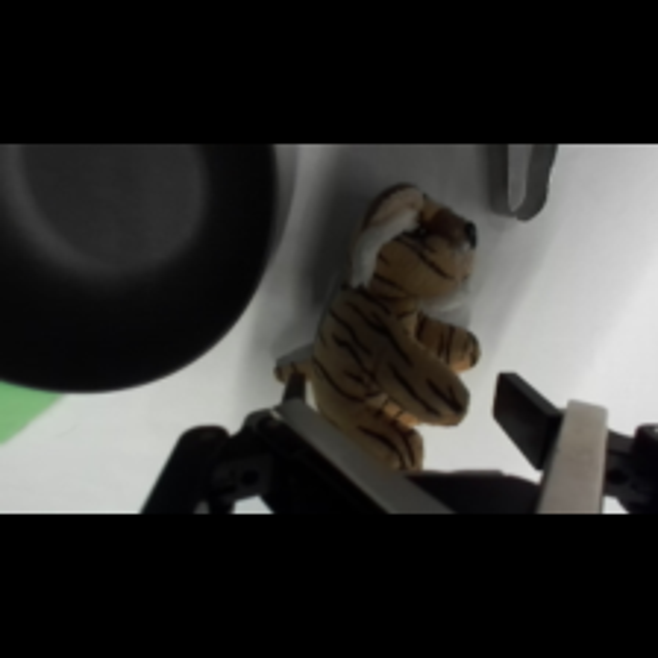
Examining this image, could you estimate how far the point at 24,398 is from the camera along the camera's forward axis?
20.4 centimetres

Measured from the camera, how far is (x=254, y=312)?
21.8cm

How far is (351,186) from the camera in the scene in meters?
0.195

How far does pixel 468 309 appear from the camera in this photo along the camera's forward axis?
0.736ft

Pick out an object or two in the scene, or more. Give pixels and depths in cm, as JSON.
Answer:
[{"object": "black bowl", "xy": [124, 257], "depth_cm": 19.9}]

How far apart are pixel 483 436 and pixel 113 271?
0.268 meters

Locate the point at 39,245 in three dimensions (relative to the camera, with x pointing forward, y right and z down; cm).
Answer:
(19.1, -15.6, -4.7)

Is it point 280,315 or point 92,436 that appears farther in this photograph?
point 92,436

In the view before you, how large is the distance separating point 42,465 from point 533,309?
1.143 feet

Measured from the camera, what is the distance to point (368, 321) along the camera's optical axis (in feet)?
0.564

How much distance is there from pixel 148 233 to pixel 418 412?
17.0cm

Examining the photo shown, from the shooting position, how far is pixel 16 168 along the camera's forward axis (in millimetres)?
180

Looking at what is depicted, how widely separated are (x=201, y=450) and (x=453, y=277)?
129 millimetres

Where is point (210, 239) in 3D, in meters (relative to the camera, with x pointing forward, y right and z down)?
(0.194, -0.066, -0.051)

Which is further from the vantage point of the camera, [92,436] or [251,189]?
[92,436]

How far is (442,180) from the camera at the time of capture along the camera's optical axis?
0.647 ft

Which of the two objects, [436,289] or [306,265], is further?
[306,265]

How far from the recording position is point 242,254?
0.168 m
